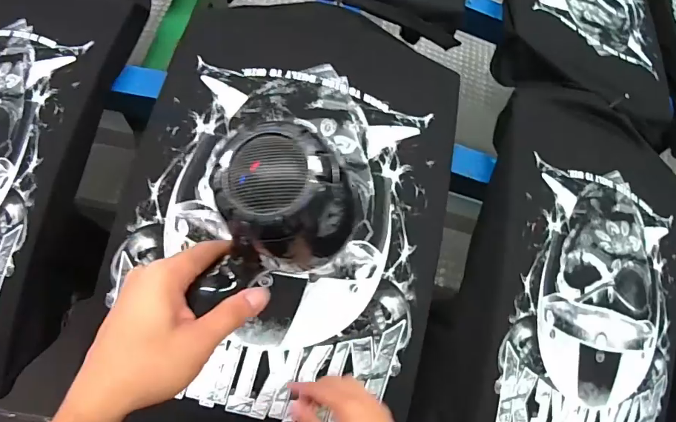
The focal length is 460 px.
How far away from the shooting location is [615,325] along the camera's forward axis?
0.601 metres

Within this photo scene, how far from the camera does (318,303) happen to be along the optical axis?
0.530 metres

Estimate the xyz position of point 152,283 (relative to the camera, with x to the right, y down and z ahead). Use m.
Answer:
(-0.111, 0.042, 0.255)

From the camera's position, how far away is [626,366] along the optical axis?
588 millimetres

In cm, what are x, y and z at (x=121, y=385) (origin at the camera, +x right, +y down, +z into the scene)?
(-12.1, 9.6, 22.2)

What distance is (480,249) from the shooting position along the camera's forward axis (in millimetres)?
631

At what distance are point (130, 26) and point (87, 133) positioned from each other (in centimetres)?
18.1

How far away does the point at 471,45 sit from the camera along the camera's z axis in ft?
5.753

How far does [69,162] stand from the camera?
0.549 meters

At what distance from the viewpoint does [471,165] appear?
0.690 m

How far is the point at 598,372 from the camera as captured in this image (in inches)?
22.78

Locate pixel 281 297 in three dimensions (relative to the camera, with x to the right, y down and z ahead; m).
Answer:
(-0.067, 0.101, 0.527)

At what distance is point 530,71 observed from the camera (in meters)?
0.727
